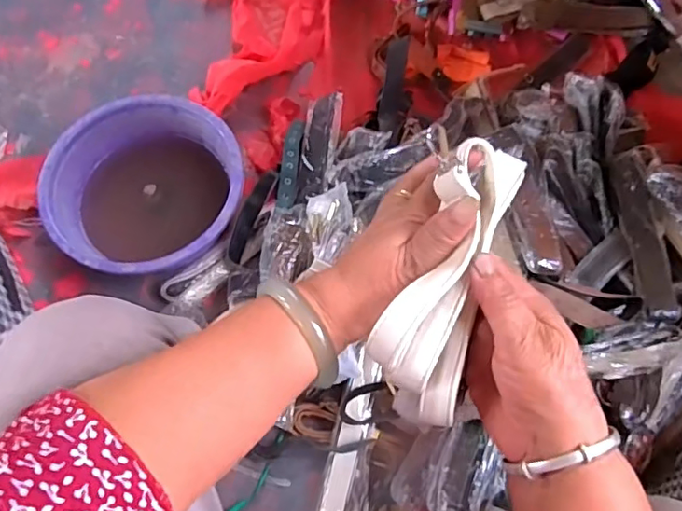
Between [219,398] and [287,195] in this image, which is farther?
[287,195]

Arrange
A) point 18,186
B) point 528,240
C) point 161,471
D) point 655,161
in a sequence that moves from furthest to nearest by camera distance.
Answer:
point 18,186, point 655,161, point 528,240, point 161,471

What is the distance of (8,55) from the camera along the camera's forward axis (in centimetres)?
106.2

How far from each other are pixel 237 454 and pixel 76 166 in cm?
70.5

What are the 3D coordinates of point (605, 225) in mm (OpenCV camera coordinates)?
(387, -44, 828)

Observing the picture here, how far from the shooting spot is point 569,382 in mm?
290

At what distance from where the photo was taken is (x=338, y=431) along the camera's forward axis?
29.79 inches

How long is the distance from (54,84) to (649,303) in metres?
1.042

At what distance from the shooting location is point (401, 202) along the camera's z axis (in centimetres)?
36.7

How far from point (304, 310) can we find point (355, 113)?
73.6 centimetres

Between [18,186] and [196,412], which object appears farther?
[18,186]

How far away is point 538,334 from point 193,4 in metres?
1.043

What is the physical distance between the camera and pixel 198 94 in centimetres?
97.3

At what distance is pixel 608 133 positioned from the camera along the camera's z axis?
0.826m

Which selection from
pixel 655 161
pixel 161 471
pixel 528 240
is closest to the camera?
pixel 161 471

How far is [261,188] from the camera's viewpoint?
86.8 cm

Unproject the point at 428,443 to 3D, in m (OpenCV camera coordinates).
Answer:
(0.110, 0.235, 0.706)

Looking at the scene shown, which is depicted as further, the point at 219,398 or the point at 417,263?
the point at 417,263

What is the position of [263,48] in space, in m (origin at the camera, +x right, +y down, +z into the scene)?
(-0.138, -0.369, 1.008)

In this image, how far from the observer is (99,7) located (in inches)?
43.25

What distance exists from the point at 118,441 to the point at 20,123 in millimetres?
913

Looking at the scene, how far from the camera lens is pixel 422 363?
31.5cm

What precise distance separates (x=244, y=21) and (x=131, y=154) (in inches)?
13.94
